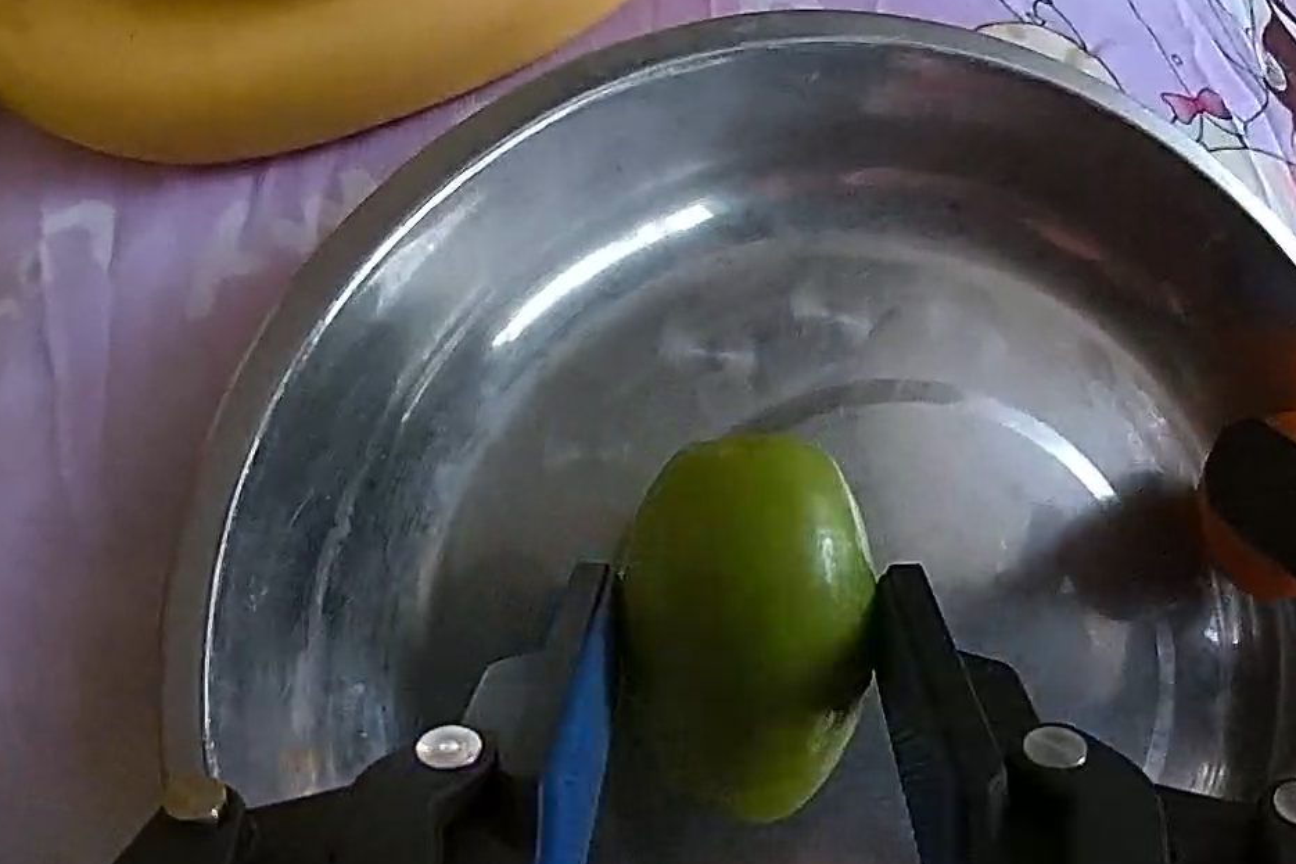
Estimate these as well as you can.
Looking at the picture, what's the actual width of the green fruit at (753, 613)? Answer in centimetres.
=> I'd say 3.4cm.
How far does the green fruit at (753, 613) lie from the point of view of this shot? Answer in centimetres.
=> About 10.5cm.
